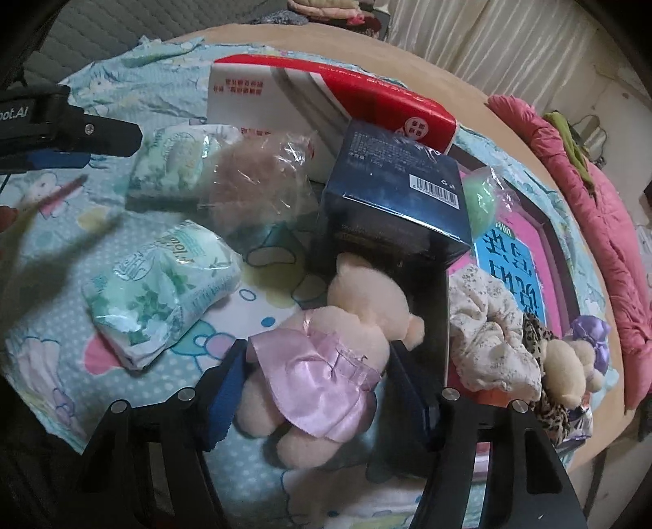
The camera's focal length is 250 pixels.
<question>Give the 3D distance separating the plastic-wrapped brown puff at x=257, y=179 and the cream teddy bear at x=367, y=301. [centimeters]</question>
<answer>approx. 7.7 centimeters</answer>
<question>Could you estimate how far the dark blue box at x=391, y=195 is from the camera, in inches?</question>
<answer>approx. 4.1 inches</answer>
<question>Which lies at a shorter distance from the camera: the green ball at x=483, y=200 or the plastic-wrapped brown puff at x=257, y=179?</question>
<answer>the plastic-wrapped brown puff</answer>
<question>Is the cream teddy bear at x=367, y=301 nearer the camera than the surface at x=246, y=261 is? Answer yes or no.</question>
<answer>yes</answer>
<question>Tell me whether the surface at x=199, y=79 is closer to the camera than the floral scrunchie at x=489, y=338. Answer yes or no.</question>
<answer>no</answer>
